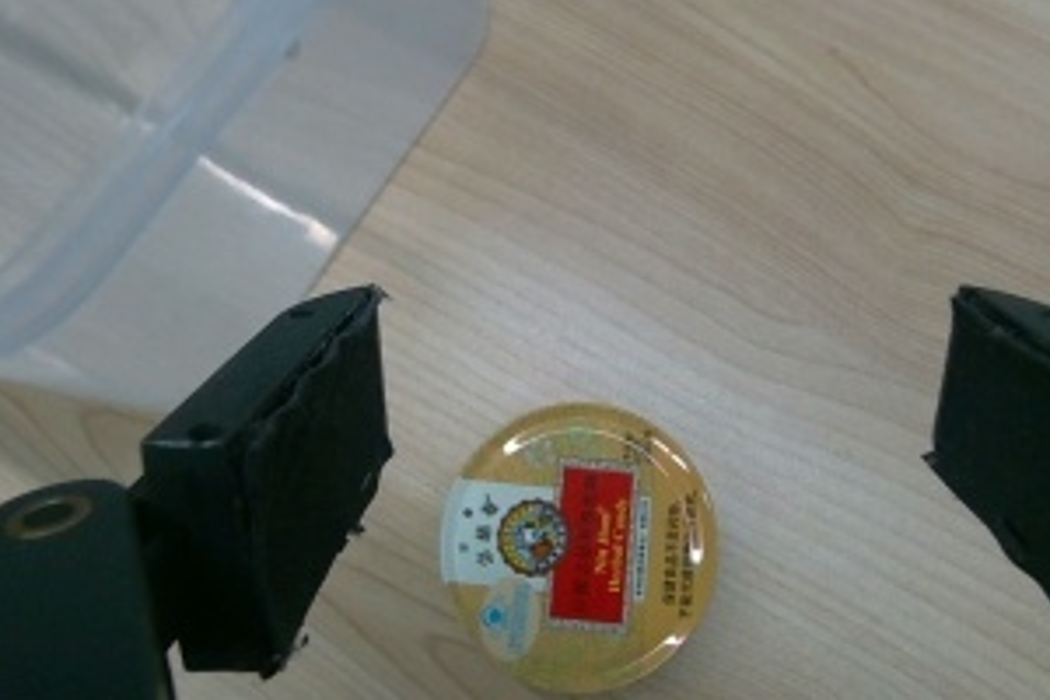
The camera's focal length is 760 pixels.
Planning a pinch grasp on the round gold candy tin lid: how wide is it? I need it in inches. about 2.6 inches
